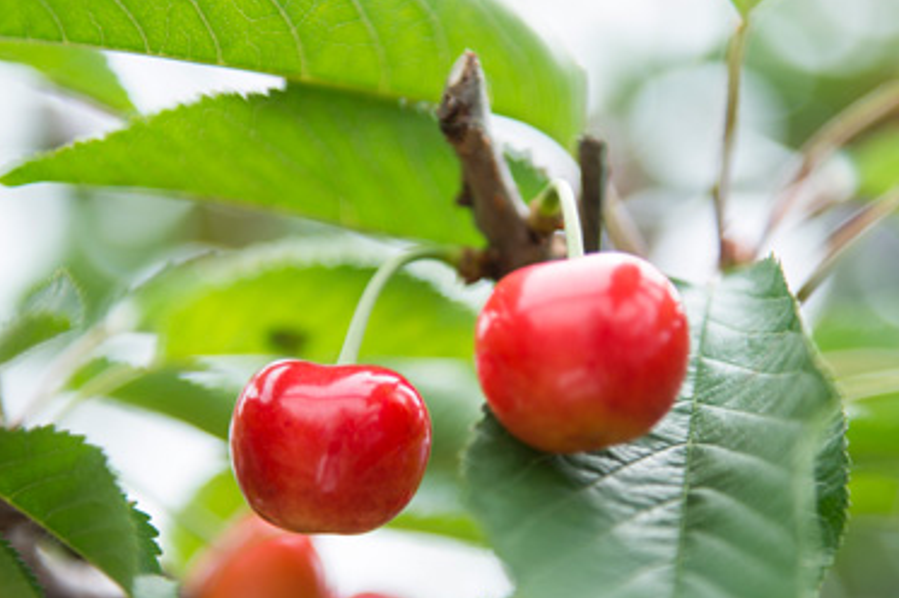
What's the distance to the red cherry located at (582, 350) from the camera position? 7.6 inches
How far does pixel (124, 13) lie from the point of view of this shot? 8.9 inches
From the camera's point of view, which is nearer: the green leaf located at (683, 548) or the long green stem located at (729, 136)? The green leaf
what is distance of pixel (784, 572) to the camera 6.9 inches
the depth at pixel (285, 276)? 10.8 inches
